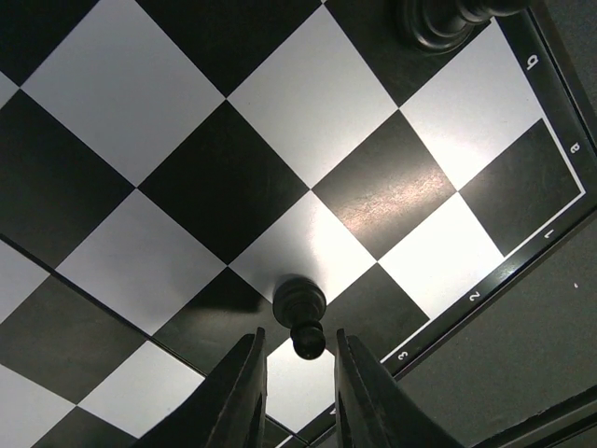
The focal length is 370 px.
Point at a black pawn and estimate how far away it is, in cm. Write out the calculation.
Location: (299, 302)
Edge pixels: (299, 277), (299, 356)
Size in the image = 356 - 277 = 79 px
Actual size ~ 2.3 cm
Depth = focal length * actual size / size in the image = 370 * 2.3 / 79 = 10.8 cm
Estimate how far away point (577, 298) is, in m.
0.15
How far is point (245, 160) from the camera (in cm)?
9.4
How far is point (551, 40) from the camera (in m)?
0.10
